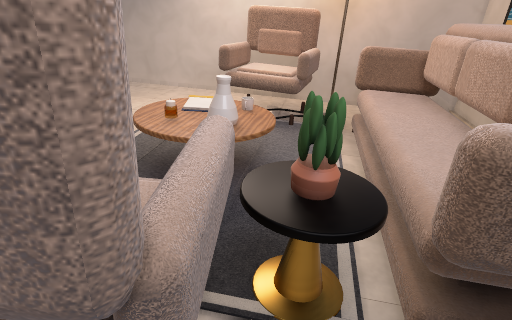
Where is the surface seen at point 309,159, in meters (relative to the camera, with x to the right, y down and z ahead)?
(0.214, -0.002, 1.289)

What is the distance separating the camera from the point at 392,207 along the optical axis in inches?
74.72

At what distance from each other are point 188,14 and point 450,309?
495.2cm

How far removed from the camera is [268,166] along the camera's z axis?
1508mm

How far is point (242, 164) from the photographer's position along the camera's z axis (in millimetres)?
2752

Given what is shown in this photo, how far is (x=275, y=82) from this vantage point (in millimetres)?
3628

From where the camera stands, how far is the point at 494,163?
86.2 centimetres

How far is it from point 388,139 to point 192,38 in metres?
3.895

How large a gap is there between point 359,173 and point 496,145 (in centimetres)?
193.9

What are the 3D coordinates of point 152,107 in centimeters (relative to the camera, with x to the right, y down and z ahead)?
(-84.0, -42.6, 261.6)

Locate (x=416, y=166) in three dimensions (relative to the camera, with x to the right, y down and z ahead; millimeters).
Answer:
(845, 34, 1697)

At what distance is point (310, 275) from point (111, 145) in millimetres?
1224

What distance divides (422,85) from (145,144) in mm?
2913

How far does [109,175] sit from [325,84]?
4875mm

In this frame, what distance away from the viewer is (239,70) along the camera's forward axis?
3831 mm

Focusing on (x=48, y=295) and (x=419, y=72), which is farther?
(x=419, y=72)

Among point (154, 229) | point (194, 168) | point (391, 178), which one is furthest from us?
point (391, 178)

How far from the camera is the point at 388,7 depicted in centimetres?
439.5

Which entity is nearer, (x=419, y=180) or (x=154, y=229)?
(x=154, y=229)

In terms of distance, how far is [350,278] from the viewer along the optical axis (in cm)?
161.0

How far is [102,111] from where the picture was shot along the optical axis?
359 mm

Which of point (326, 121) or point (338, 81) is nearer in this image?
point (326, 121)

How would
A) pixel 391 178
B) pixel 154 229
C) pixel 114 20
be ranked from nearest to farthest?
pixel 114 20, pixel 154 229, pixel 391 178
